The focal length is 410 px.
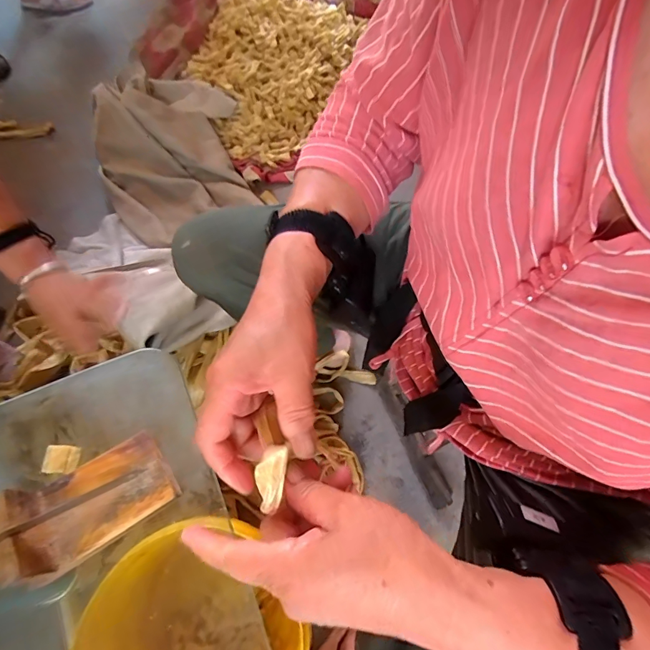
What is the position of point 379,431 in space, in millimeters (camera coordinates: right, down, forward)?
(107, 208, 802)

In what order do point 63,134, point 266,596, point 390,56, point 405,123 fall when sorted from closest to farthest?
point 390,56
point 405,123
point 266,596
point 63,134

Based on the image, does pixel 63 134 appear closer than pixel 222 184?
No

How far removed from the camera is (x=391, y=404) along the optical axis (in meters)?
0.81

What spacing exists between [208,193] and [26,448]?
679mm

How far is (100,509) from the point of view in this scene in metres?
0.31

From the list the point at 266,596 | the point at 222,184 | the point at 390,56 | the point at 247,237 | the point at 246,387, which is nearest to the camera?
the point at 246,387

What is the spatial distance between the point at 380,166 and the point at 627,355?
0.23 metres

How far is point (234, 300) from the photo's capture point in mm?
453

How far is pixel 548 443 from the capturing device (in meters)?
0.26

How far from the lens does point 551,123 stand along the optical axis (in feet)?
0.57

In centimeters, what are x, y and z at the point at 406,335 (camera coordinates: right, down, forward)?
(8.1, 1.0, 40.8)

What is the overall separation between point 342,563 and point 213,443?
0.10m

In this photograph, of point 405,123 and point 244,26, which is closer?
point 405,123

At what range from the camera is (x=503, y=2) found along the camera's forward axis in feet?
0.61

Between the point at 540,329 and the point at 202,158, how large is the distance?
100.9cm

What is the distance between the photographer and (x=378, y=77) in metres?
0.29

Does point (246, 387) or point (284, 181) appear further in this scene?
point (284, 181)

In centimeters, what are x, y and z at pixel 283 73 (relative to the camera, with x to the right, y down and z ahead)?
(-11.6, -70.4, 114.5)

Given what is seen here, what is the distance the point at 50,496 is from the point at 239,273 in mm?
249

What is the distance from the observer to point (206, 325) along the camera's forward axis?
27.39 inches

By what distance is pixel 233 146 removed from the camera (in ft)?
3.56

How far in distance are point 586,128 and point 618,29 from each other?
3.2 centimetres
